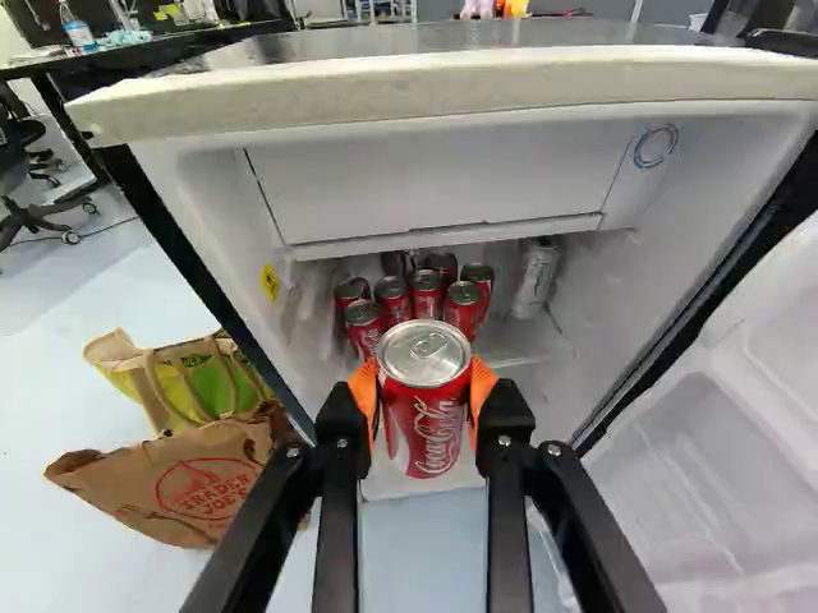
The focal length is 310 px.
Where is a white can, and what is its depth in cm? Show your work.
Position in the image: (541, 252)
Edge pixels: (517, 275), (552, 281)
Apparent span = sqrt((552 - 517)**2 + (281 - 275)**2) = 36 px
Physical span ~ 5.7 cm
Distance from the camera = focal length * physical span / apparent span = 310 * 5.7 / 36 = 49.1 cm
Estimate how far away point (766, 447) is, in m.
0.20
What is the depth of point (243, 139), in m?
0.16
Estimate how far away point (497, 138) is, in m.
0.25
